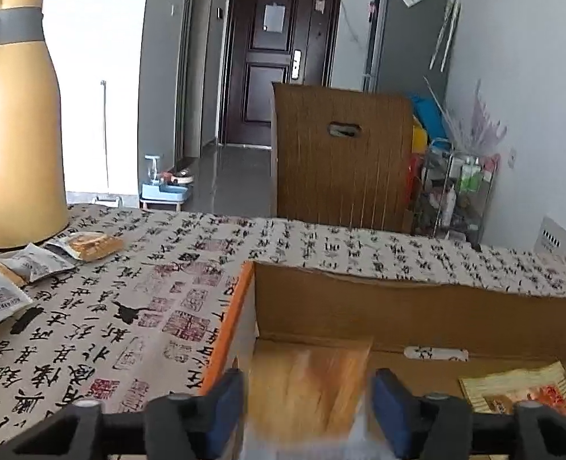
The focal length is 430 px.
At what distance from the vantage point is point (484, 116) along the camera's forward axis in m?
2.030

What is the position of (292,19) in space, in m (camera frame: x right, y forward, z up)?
(0.077, 4.198, 2.281)

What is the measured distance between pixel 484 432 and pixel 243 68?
471.4 centimetres

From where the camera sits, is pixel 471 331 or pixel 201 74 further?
pixel 201 74

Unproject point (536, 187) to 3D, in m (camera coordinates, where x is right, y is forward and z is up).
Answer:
(0.989, 1.463, 0.192)

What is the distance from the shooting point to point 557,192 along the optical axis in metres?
1.301

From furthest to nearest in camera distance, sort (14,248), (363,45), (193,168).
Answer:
(363,45) → (193,168) → (14,248)

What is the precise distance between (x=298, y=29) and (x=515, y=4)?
9.706 ft

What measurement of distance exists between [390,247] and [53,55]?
105.73 inches

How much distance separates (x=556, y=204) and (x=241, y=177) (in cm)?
258.0

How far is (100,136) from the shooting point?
2517 millimetres

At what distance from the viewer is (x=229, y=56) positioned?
4367 mm

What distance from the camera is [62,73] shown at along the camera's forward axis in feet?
7.750

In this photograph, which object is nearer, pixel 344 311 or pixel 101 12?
pixel 344 311

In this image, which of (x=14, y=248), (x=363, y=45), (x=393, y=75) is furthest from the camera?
(x=363, y=45)

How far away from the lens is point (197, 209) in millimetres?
2736

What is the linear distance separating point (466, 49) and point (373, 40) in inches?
26.44

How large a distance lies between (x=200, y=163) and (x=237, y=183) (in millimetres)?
628

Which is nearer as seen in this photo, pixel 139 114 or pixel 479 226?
pixel 479 226

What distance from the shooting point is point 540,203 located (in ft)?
4.674

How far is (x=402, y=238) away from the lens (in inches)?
22.39

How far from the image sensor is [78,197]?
264.0 cm

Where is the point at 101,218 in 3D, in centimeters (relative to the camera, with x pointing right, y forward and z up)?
(-25.3, 55.6, 2.0)
